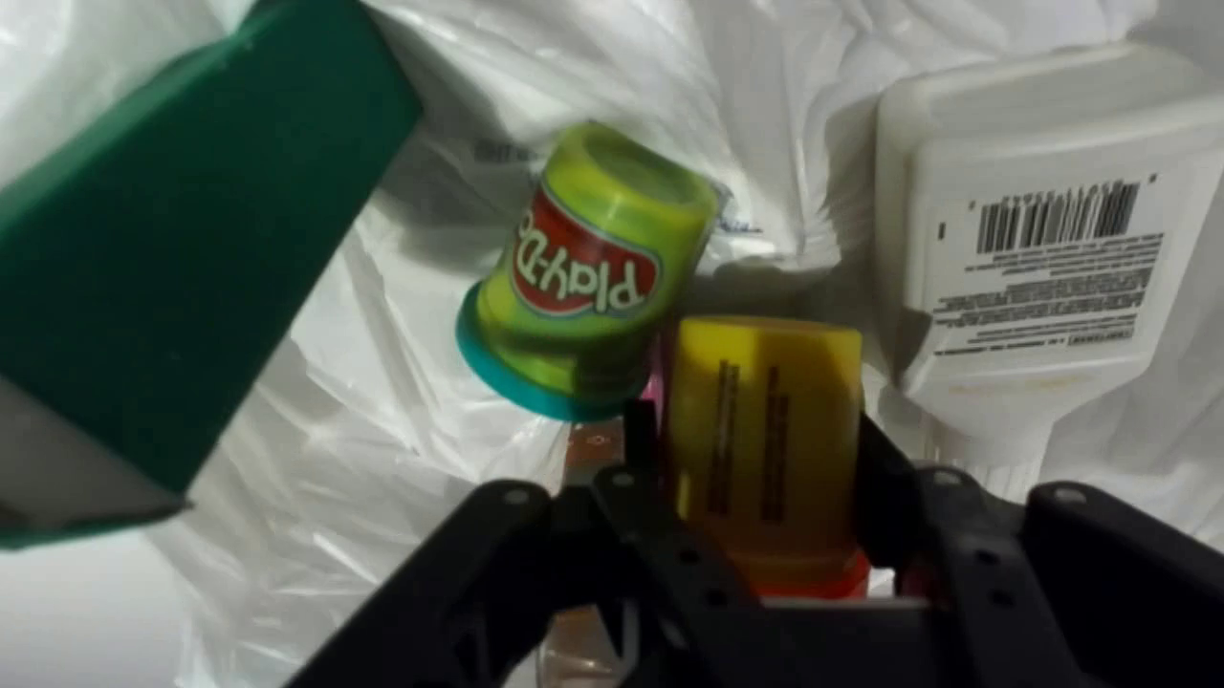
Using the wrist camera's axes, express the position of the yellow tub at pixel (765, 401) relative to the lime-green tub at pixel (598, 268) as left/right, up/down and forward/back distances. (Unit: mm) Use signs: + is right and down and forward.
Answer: [33, 27, -5]
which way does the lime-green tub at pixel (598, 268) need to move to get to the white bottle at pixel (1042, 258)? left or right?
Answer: right
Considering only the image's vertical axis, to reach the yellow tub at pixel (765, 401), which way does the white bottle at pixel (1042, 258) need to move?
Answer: down
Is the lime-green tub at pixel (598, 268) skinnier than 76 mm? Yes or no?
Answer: Yes
